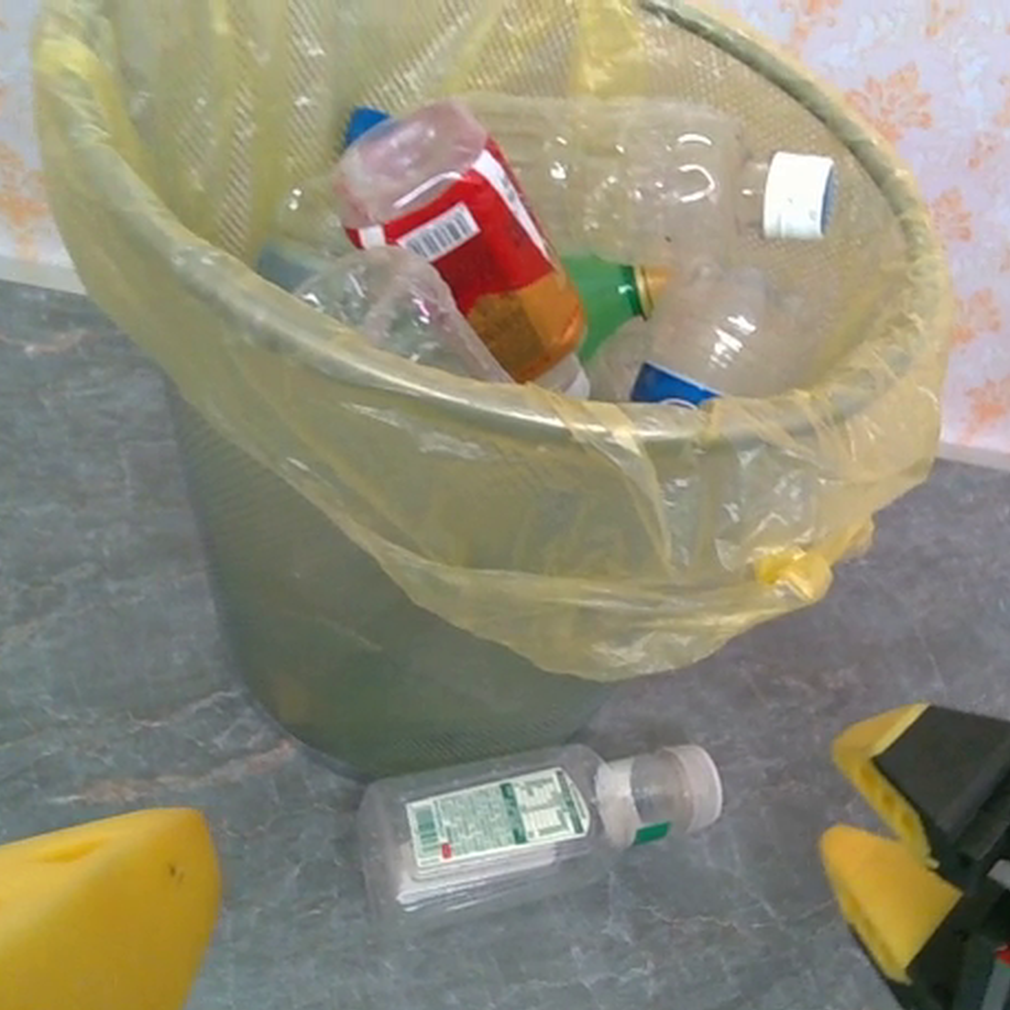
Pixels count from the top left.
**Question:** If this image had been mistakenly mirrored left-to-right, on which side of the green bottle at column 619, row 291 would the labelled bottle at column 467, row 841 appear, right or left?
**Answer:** Right.

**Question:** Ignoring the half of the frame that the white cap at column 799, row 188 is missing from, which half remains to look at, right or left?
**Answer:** Right.

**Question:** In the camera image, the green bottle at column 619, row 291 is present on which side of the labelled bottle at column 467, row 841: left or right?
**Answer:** Right.

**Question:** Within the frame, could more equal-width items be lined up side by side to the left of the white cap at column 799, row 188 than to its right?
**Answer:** Yes.

